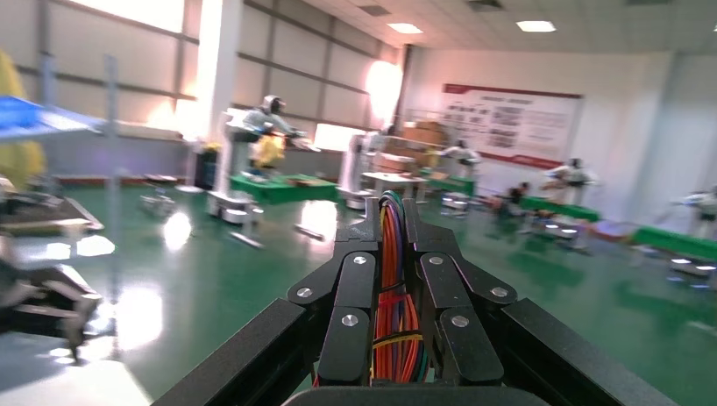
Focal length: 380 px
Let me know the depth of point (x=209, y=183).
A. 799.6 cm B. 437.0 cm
B.

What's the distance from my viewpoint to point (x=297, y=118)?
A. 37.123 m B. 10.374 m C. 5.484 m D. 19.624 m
C.

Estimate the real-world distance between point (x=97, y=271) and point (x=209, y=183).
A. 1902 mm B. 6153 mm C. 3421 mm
A.

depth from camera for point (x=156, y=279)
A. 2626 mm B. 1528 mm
A.

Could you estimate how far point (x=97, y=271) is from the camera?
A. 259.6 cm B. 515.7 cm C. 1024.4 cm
A.

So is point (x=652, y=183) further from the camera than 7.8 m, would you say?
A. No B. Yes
A.

